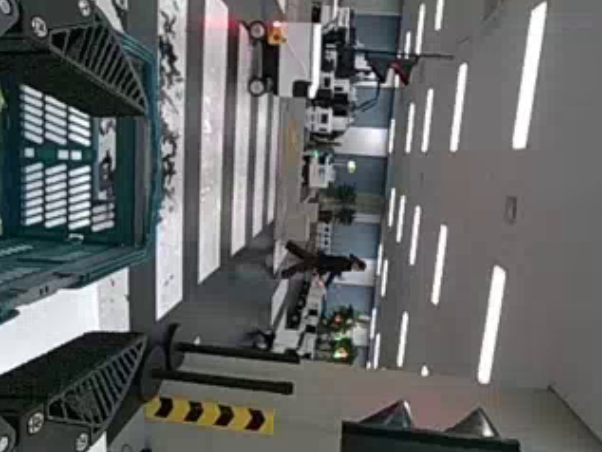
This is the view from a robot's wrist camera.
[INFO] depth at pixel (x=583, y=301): 2.7 m
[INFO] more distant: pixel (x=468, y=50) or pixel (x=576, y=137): pixel (x=468, y=50)
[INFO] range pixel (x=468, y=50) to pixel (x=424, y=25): 4.0 m
